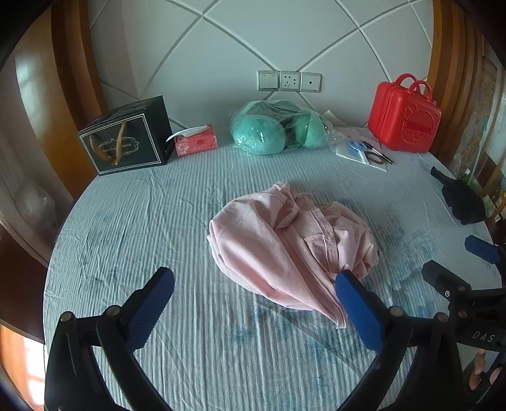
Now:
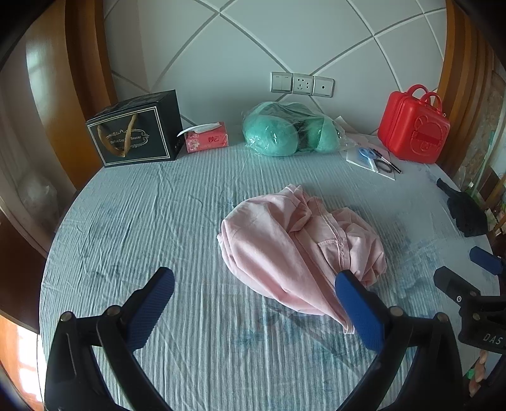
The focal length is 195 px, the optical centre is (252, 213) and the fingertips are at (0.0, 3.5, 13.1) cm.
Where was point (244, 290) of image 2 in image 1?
[236, 288]
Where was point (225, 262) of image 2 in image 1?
[216, 262]
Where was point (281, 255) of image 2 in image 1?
[267, 252]
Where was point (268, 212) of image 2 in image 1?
[254, 210]
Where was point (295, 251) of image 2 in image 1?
[281, 247]
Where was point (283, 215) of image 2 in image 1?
[269, 212]
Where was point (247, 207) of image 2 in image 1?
[234, 207]
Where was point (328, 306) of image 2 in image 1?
[315, 301]
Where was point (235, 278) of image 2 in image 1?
[226, 276]
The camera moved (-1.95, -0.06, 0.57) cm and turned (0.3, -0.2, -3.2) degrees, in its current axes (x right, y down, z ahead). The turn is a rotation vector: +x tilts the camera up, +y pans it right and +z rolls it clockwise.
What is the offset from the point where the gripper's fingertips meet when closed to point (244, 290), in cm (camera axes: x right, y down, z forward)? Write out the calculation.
In image 1: (236, 288)
Lens distortion: too large to triangulate
Depth ≈ 28.3 cm
Right of the camera ≈ -1.2 cm
Down from the camera ≈ 11.7 cm
From the fingertips = (right, down, depth) - fingertips = (-1.2, 11.7, 28.3) - (0.0, 3.5, 13.1) = (-1.2, 8.2, 15.2) cm
Between the fingers? no
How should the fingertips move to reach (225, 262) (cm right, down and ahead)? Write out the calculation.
In image 1: (216, 262)
Lens distortion: too large to triangulate
Depth ≈ 29.6 cm
Right of the camera ≈ -4.2 cm
Down from the camera ≈ 7.6 cm
From the fingertips = (right, down, depth) - fingertips = (-4.2, 7.6, 29.6) - (0.0, 3.5, 13.1) = (-4.2, 4.1, 16.5) cm
Between the fingers? no
